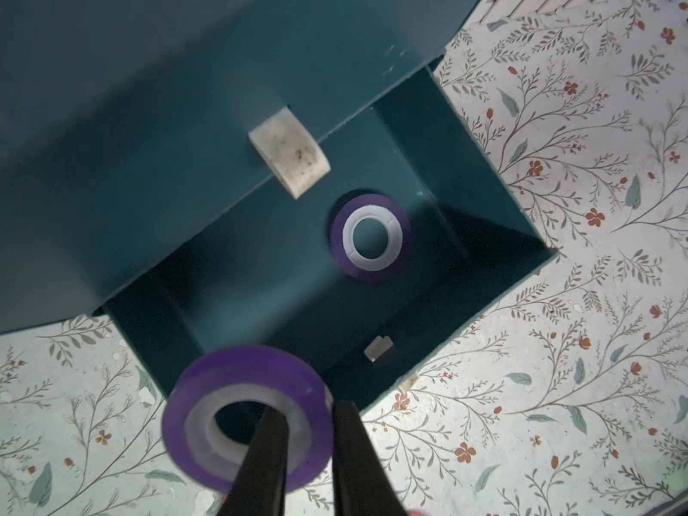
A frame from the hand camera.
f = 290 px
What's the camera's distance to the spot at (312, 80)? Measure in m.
It's 0.077 m away.
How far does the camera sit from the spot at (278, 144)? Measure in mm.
It's roughly 76 mm from the lens.
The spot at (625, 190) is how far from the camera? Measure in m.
The camera is 0.309 m from the spot at (625, 190).
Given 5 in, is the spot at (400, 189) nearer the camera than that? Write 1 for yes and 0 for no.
0
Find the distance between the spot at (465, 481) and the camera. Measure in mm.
It's about 272 mm away.
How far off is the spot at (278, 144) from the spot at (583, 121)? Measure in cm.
Just about 35.4 cm.
